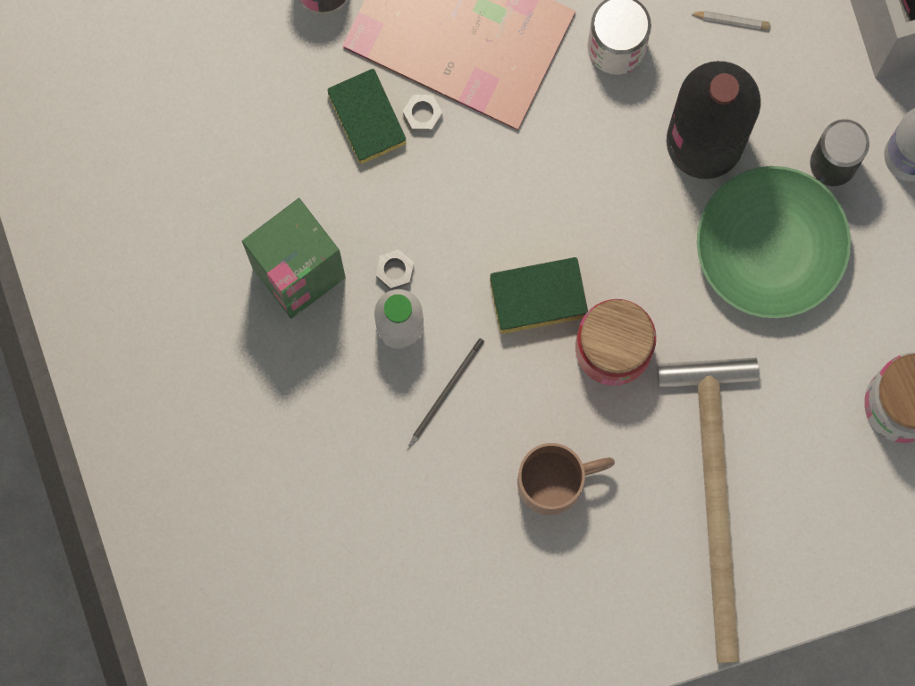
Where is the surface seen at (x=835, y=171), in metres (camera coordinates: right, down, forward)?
(0.414, -0.187, 4.114)

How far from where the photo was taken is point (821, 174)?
4165 mm

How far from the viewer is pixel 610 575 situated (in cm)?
415.4

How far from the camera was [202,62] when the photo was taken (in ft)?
13.863

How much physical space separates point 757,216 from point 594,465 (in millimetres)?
348

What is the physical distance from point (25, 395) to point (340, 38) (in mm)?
609

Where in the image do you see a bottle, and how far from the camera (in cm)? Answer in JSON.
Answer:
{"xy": [398, 319], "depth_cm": 404.1}

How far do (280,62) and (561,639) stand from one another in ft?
2.363

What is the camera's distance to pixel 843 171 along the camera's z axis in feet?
13.459

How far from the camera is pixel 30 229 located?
13.787ft

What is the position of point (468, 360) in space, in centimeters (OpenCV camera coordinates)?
(1.2, 1.9, 417.6)

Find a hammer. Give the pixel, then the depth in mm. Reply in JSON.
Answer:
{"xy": [715, 481], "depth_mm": 4141}

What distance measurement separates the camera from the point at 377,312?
4.079 metres

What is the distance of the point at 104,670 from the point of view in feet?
12.654

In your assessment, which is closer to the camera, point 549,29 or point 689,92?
point 689,92

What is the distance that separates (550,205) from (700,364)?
0.246m

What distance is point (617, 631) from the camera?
13.602ft
